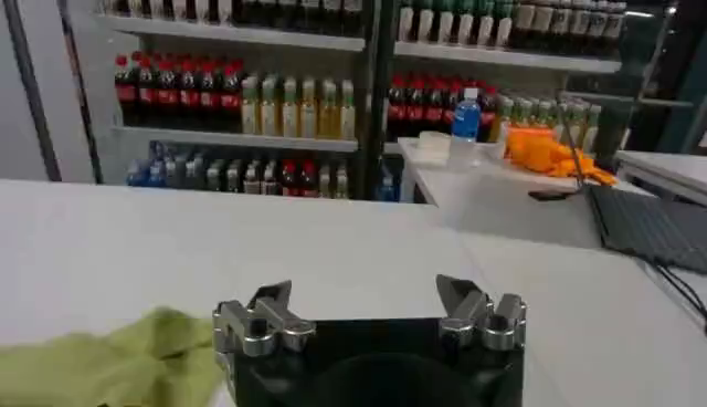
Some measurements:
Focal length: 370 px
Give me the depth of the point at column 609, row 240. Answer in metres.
Around 0.612 metres
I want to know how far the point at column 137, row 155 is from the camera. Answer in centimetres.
Around 149.5 centimetres
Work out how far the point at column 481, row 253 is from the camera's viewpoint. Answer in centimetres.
Around 56.1 centimetres
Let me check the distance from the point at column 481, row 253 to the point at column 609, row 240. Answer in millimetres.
Around 242 millimetres
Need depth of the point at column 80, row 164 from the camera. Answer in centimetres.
Around 194.4 centimetres
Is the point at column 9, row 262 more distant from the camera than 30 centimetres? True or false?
True
